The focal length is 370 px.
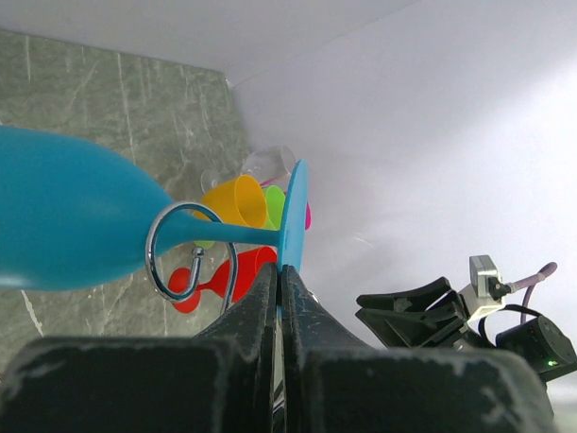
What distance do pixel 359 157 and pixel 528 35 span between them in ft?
1.270

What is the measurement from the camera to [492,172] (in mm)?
775

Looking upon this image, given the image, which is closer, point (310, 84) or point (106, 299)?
point (106, 299)

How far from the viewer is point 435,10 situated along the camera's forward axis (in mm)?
738

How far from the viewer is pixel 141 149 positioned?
599 mm

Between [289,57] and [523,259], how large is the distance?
0.693 meters

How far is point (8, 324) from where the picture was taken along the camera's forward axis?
14.80 inches

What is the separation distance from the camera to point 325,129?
2.883 ft

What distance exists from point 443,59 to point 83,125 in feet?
2.223

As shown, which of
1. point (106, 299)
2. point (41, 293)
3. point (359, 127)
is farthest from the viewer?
point (359, 127)

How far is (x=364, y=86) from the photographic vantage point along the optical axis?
0.824 m

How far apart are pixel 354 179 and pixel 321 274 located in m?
0.267

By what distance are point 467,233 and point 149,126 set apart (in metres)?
0.693

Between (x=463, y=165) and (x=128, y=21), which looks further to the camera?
(x=463, y=165)

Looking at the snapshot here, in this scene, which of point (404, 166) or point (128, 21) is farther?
point (404, 166)

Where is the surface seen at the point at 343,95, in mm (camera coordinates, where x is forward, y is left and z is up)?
(846, -125, 274)

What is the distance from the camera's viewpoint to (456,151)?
0.787 m

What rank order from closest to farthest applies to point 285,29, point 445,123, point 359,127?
point 285,29, point 445,123, point 359,127

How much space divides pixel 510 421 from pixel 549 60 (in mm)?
863

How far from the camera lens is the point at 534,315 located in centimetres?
46.0

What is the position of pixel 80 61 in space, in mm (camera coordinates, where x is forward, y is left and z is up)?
(531, 302, 225)

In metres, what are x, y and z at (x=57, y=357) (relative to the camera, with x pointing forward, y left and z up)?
(0.038, 0.024, -0.015)

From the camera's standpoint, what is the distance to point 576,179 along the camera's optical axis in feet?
2.402
